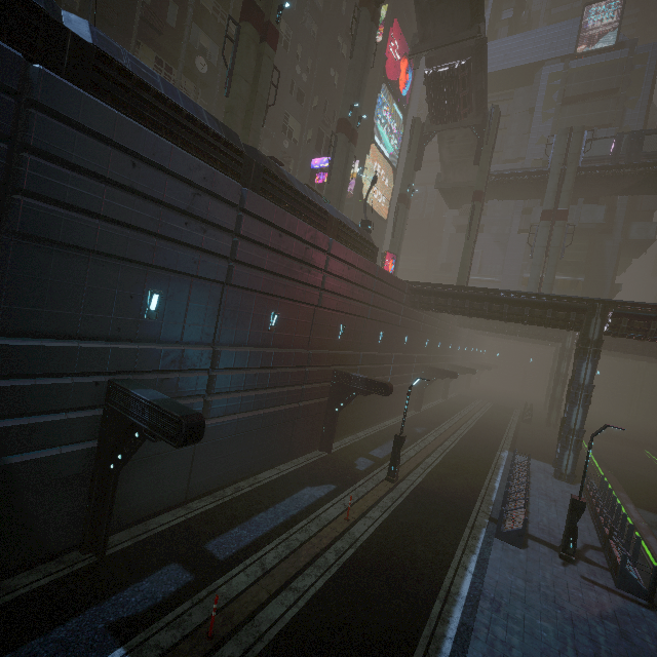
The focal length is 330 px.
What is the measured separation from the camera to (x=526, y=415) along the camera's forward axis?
4181cm

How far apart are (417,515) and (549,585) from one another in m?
4.86

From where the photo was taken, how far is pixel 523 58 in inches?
1950

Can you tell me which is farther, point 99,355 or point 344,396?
point 344,396

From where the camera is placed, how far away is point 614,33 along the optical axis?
44.2 meters

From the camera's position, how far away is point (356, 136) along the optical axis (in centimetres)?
2506

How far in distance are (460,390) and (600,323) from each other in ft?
122

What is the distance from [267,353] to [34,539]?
349 inches

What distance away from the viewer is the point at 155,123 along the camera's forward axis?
388 inches

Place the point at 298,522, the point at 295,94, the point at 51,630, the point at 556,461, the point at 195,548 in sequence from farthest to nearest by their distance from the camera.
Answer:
the point at 295,94 → the point at 556,461 → the point at 298,522 → the point at 195,548 → the point at 51,630

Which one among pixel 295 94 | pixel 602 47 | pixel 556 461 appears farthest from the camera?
pixel 602 47

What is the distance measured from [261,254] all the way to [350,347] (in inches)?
392

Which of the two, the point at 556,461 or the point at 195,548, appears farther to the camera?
the point at 556,461

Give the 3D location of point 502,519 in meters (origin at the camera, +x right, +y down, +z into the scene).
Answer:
(7.25, 7.97, 13.68)

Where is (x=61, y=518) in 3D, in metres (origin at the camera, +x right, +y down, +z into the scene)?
(-7.29, 5.19, 8.96)

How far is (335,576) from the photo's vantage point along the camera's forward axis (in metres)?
10.1

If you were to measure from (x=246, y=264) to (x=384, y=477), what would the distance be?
13.1m

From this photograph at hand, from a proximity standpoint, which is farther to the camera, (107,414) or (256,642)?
(107,414)

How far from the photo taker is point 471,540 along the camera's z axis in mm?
13250

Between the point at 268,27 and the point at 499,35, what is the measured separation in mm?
72345

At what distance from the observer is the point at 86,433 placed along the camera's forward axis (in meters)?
8.95

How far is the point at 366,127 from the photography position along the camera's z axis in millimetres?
37594

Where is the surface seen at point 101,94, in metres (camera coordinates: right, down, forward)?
(-5.85, -6.00, 8.45)
